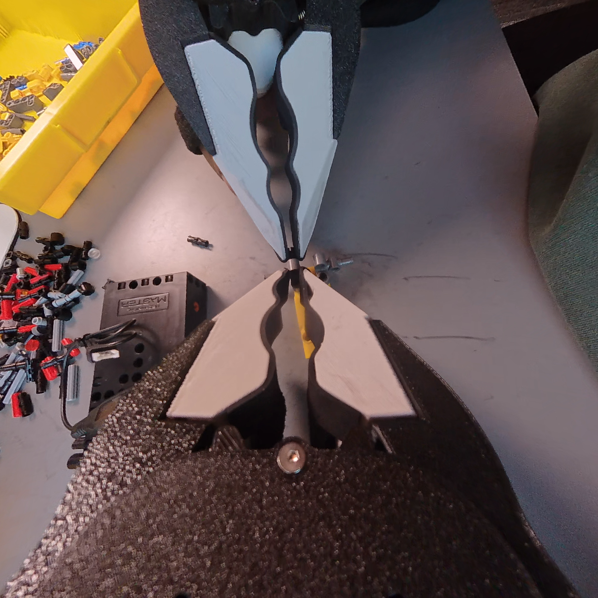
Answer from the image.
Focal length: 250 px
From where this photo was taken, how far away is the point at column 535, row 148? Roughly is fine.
Roughly 17 centimeters.
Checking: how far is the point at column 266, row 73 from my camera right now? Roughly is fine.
Roughly 13 centimeters.
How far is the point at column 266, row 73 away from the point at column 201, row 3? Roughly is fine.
Roughly 4 centimeters.
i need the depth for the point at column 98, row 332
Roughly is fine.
Roughly 15 centimeters.
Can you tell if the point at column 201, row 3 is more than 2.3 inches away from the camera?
Yes.
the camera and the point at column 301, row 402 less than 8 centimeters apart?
No.
